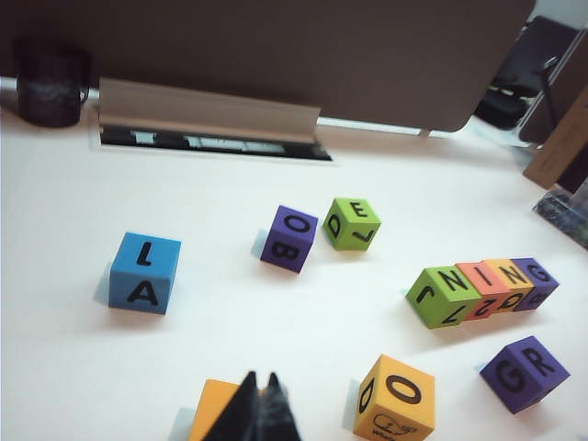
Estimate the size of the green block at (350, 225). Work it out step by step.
Actual span ≈ 7.5 cm
Endpoints: (340, 249), (362, 199)
Span in pixels = sqrt((362 - 340)^2 + (249 - 199)^2) = 55 px
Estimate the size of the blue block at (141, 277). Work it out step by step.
Actual span ≈ 6.8 cm
Endpoints: (136, 310), (149, 236)
Span in pixels = sqrt((149 - 136)^2 + (310 - 236)^2) = 75 px
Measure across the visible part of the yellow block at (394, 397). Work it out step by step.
Actual span ≈ 6.4 cm
Endpoints: (358, 397), (434, 397)
Span in pixels = 434 - 358 = 76 px
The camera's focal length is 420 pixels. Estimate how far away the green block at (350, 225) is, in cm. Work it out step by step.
Depth = focal length * actual span / span in pixels = 420 * 7.5 / 55 = 57.3 cm
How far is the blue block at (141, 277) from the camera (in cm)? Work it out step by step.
Depth = focal length * actual span / span in pixels = 420 * 6.8 / 75 = 38.1 cm
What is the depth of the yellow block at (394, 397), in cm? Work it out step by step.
Depth = focal length * actual span / span in pixels = 420 * 6.4 / 76 = 35.4 cm
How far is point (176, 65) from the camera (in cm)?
65.9
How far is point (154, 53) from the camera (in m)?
0.64
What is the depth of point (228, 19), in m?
0.64
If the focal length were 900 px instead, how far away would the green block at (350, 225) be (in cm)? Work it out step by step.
Depth = focal length * actual span / span in pixels = 900 * 7.5 / 55 = 122.7 cm
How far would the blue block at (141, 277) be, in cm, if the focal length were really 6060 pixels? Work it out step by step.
Depth = focal length * actual span / span in pixels = 6060 * 6.8 / 75 = 549.4 cm
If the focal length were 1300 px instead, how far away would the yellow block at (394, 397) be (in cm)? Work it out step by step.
Depth = focal length * actual span / span in pixels = 1300 * 6.4 / 76 = 109.5 cm
